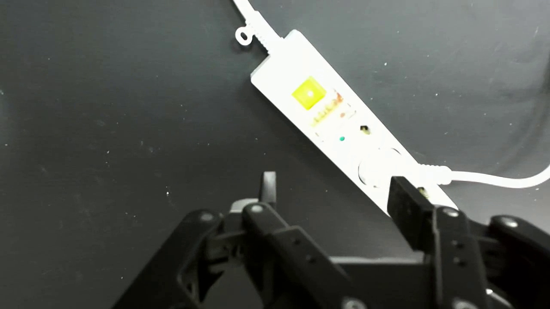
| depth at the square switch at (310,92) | 26.4 cm |
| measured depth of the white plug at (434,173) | 26.5 cm |
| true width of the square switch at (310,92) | 2.3 cm |
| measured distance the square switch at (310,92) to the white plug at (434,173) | 12.5 cm |
